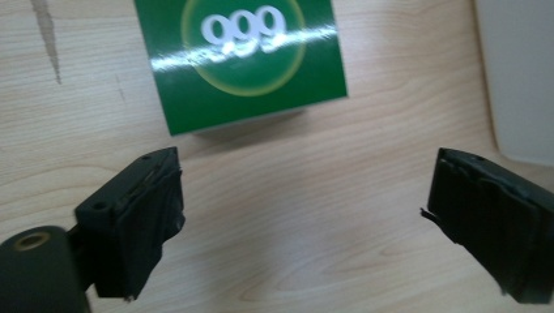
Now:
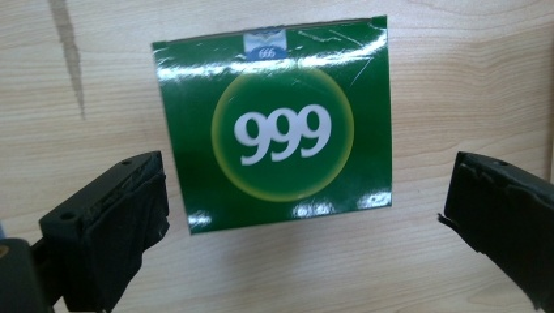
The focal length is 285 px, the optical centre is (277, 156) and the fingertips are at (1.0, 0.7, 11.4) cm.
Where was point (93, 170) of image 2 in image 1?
[71, 133]
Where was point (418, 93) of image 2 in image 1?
[366, 38]
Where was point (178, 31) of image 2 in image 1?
out of view
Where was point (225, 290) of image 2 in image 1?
[211, 247]
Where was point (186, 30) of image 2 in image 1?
out of view
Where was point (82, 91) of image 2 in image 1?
[57, 56]
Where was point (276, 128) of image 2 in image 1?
[238, 28]
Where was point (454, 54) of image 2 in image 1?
[390, 3]
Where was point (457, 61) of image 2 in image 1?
[394, 10]
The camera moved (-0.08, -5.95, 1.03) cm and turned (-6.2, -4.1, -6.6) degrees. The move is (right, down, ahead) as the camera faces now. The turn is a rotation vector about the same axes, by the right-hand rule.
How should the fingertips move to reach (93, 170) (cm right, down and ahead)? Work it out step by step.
Match in image 1: (71, 133)
Lens distortion: small
Corrected for the turn = (71, 133) rotated by (6.2, 4.1, 6.6) degrees = (103, 82)
Parallax in y = 82 - 170 = -88 px
Pixels from centre = 82 - 156 = -74 px
Depth = (focal length · move down - pixels from centre · move ahead) / parallax = (285 · (-5.95) - (-74) · 1.03) / (-88) = (-1695.75 - (-76.22)) / (-88) = -1619.53 / (-88) = 18.4 cm
Right of the camera = (x - centre x) · depth / focal length = (93 - 277) · 18.4 / 285 = -11.9 cm
Down from the camera = (y - centre y) · depth / focal length = (170 - 156) · 18.4 / 285 = 0.9 cm
Offset = (right, down, depth) - fingertips = (-11.9, 0.9, 18.4) - (1.0, 0.7, 11.4) = (-12.9, 0.2, 7.0) cm
Would closing now pinch that exact spot? no
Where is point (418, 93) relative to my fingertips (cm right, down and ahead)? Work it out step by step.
Match in image 1: (366, 38)
Lens distortion: small
Corrected for the turn = (366, 38) rotated by (6.2, 4.1, 6.6) degrees = (410, 10)
Parallax in y = 10 - 93 = -83 px
Pixels from centre = 10 - 156 = -146 px
Depth = (focal length · move down - pixels from centre · move ahead) / parallax = (285 · (-5.95) - (-146) · 1.03) / (-83) = (-1695.75 - (-150.38)) / (-83) = -1545.37 / (-83) = 18.6 cm
Right of the camera ≈ 9.3 cm
Down from the camera ≈ -4.2 cm
Offset = (right, down, depth) - fingertips = (9.3, -4.2, 18.6) - (1.0, 0.7, 11.4) = (8.3, -4.9, 7.2) cm
Would closing now pinch that exact spot? no
